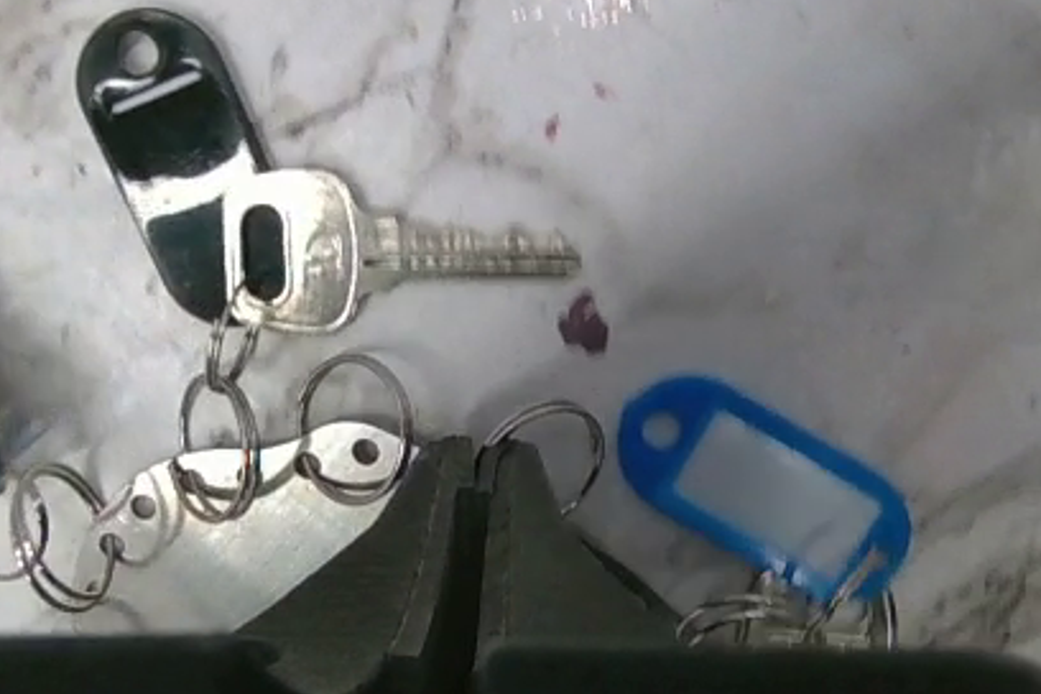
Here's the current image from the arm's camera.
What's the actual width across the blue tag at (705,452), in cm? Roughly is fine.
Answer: 2 centimeters
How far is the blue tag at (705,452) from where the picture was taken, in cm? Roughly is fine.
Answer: 16 centimeters
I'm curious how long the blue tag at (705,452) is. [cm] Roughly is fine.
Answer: 5 centimeters
